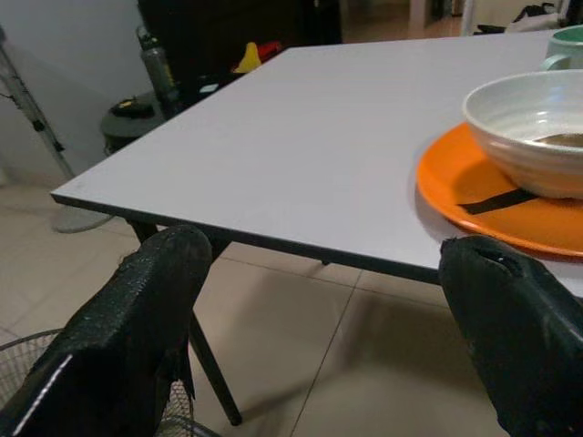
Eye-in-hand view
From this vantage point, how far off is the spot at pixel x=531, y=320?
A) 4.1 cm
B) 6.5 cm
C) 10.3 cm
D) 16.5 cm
B
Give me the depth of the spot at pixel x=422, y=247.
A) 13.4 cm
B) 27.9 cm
B
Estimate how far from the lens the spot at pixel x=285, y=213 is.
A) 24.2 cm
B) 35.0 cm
B
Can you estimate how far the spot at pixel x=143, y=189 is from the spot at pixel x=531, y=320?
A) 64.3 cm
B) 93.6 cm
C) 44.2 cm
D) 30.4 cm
C
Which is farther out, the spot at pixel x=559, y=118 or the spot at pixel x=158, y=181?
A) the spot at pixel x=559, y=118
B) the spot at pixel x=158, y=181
B
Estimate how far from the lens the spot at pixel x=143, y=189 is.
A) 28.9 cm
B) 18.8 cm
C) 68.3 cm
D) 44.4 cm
D
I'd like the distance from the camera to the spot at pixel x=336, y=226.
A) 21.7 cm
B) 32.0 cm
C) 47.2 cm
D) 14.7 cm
B
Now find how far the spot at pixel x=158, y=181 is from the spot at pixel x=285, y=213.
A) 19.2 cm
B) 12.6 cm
A
